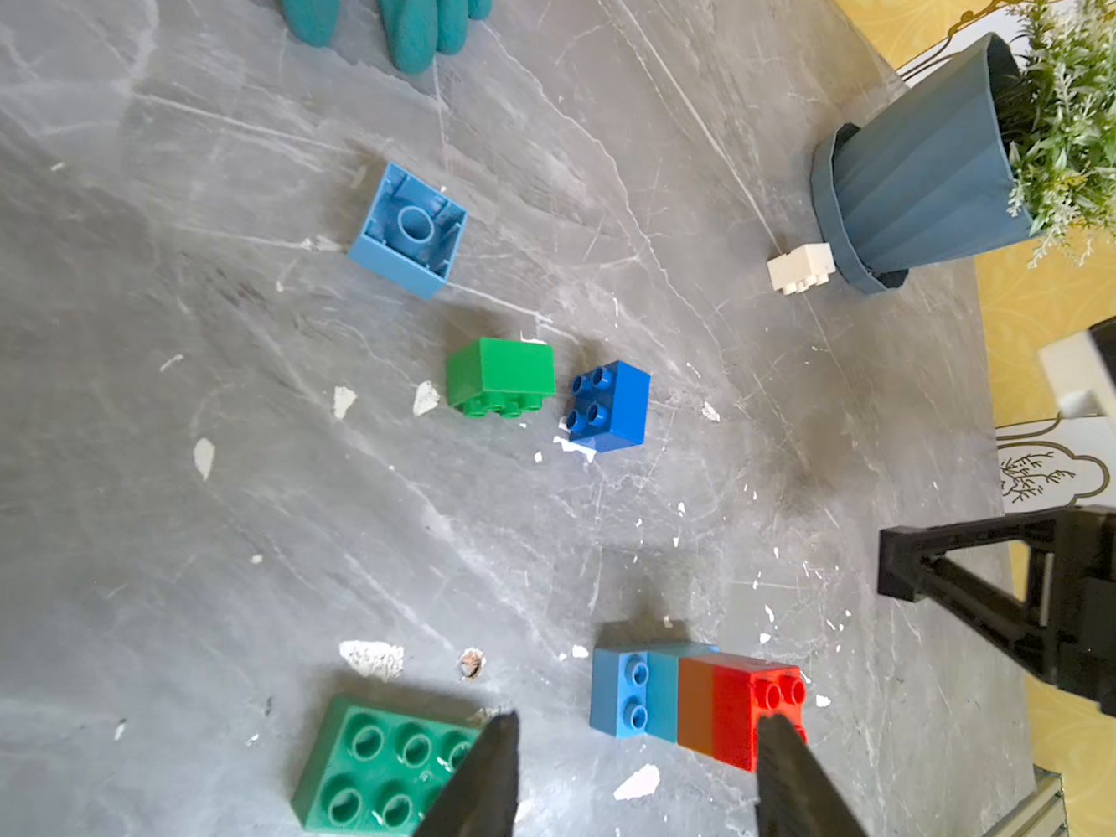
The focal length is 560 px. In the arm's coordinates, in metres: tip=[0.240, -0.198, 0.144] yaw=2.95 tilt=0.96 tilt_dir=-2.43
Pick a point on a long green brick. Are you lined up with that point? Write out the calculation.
Long green brick: pixel (379, 762)
Where the gripper would land if lowered straight down: (371, 655)
Gap right in the picture ≈ -0.001 m
Gap up in the picture ≈ -0.028 m
Picture right, in the arm's axes = (cos(yaw), sin(yaw)) = (cos(2.95), sin(2.95)) = (-0.982, 0.190)
Picture up, in the arm's axes = (-sin(yaw), cos(yaw)) = (-0.190, -0.982)
Move = gap right · picture right + gap up · picture up = -0.001 · (-0.982, 0.190) + (-0.028) · (-0.190, -0.982) = (0.006, 0.027) m
Target = tip + move = (0.240, -0.198) + (0.006, 0.027) = (0.246, -0.171) m
Distance to move = √(0.006² + 0.027²) = 0.028 m
Lined up (within 0.02 m)? 0.028 ≥ 0.02, so no
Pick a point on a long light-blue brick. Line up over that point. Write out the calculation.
Long light-blue brick: pixel (635, 693)
Where the gripper would land if lowered straight down: (371, 655)
Gap right in the picture ≈ 0.104 m
Gap up in the picture ≈ -0.022 m
Picture right, in the arm's axes = (cos(yaw), sin(yaw)) = (cos(2.95), sin(2.95)) = (-0.982, 0.190)
Picture up, in the arm's axes = (-sin(yaw), cos(yaw)) = (-0.190, -0.982)
Move = gap right · picture right + gap up · picture up = 0.104 · (-0.982, 0.190) + (-0.022) · (-0.190, -0.982) = (-0.098, 0.041) m
Target = tip + move = (0.240, -0.198) + (-0.098, 0.041) = (0.142, -0.157) m
Distance to move = √((-0.098)² + 0.041²) = 0.106 m
Lined up before moving (within 0.02 m)? 0.106 ≥ 0.02, so no
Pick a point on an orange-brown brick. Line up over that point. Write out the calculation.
Orange-brown brick: pixel (695, 705)
Where the gripper would land if lowered straight down: (371, 655)
Gap right in the picture ≈ 0.110 m
Gap up in the picture ≈ -0.022 m
Picture right, in the arm's axes = (cos(yaw), sin(yaw)) = (cos(2.95), sin(2.95)) = (-0.982, 0.190)
Picture up, in the arm's axes = (-sin(yaw), cos(yaw)) = (-0.190, -0.982)
Move = gap right · picture right + gap up · picture up = 0.110 · (-0.982, 0.190) + (-0.022) · (-0.190, -0.982) = (-0.104, 0.043) m
Target = tip + move = (0.240, -0.198) + (-0.104, 0.043) = (0.136, -0.155) m
Distance to move = √((-0.104)² + 0.043²) = 0.113 m
Lined up before moving (within 0.02 m)? 0.113 ≥ 0.02, so no
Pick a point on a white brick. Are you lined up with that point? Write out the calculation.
White brick: pixel (800, 270)
Where the gripper would land if lowered straight down: (371, 655)
Gap right in the picture ≈ 0.243 m
Gap up in the picture ≈ 0.209 m
Picture right, in the arm's axes = (cos(yaw), sin(yaw)) = (cos(2.95), sin(2.95)) = (-0.982, 0.190)
Picture up, in the arm's axes = (-sin(yaw), cos(yaw)) = (-0.190, -0.982)
Move = gap right · picture right + gap up · picture up = 0.243 · (-0.982, 0.190) + 0.209 · (-0.190, -0.982) = (-0.278, -0.159) m
Target = tip + move = (0.240, -0.198) + (-0.278, -0.159) = (-0.038, -0.357) m
Distance to move = √((-0.278)² + (-0.159)²) = 0.320 m
Lined up (within 0.02 m)? 0.320 ≥ 0.02, so no
